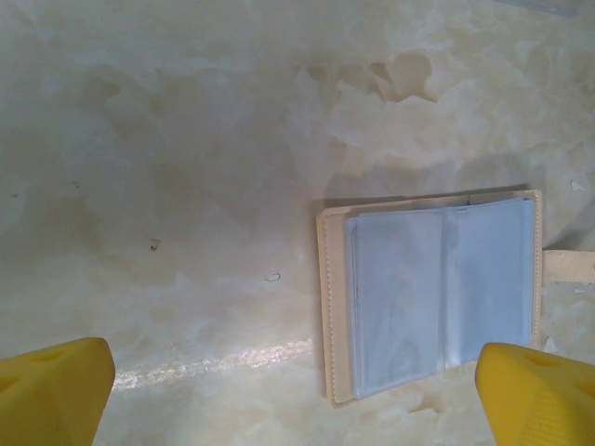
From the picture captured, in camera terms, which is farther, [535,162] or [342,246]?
[535,162]

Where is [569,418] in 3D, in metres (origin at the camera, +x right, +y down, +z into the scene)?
(0.049, 0.034, 0.064)

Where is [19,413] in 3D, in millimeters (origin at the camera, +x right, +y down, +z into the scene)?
(-48, 33, 64)

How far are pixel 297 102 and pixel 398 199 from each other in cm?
7.6

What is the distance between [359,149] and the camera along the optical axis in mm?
191

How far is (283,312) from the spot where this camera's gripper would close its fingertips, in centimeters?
8.8

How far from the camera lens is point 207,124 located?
0.531 ft

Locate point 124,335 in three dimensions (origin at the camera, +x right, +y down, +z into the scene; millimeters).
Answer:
(-72, 47, 155)

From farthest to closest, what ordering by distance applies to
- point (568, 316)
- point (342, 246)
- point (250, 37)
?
1. point (568, 316)
2. point (342, 246)
3. point (250, 37)

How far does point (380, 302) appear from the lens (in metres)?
0.194

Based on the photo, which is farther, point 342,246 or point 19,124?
point 342,246

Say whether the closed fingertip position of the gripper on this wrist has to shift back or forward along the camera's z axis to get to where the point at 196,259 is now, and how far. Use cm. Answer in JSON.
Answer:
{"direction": "forward", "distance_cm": 7.1}

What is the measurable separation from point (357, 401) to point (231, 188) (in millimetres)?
136

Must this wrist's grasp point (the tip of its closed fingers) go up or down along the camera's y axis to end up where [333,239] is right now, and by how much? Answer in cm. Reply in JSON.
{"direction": "up", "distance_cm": 2.7}

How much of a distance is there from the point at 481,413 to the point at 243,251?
0.643ft

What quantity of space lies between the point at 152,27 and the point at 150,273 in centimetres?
10.4

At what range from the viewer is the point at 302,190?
181 millimetres

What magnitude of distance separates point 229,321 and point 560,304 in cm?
23.9

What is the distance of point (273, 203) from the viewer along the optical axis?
0.176 m

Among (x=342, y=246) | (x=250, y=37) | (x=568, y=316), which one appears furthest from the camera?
(x=568, y=316)

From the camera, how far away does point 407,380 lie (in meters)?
0.204

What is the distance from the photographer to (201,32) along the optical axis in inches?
6.22

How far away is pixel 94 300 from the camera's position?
0.150 meters

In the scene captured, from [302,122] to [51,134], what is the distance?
0.350 feet

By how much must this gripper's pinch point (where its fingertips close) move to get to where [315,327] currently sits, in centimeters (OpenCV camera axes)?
(1.2, 1.8, 9.5)

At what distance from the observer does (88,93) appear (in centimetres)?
14.4

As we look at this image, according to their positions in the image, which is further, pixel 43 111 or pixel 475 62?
pixel 475 62
